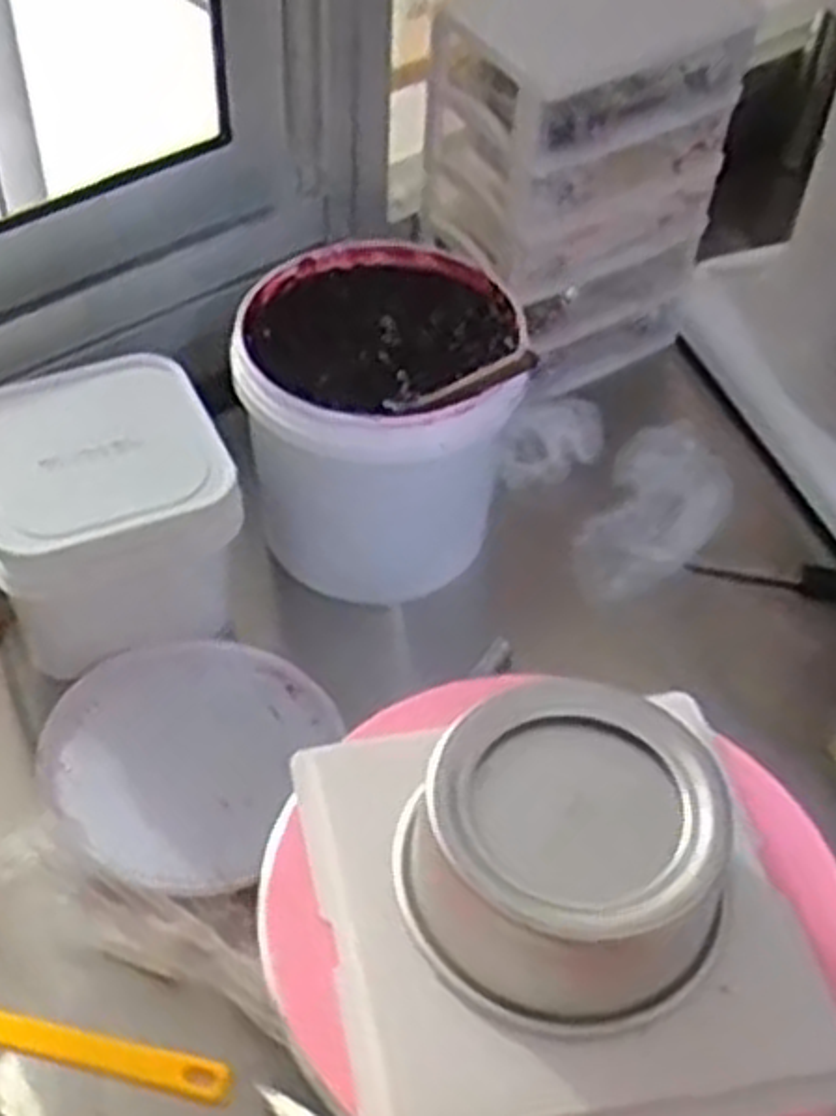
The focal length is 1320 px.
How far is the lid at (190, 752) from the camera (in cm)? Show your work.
Endpoints: (253, 646), (116, 879)
Actual span ≈ 17.7 cm
Apparent span = sqrt((253 - 116)^2 + (879 - 646)^2) = 270 px
Distance from the camera = focal length * actual span / apparent span = 1320 * 17.7 / 270 = 86.5 cm
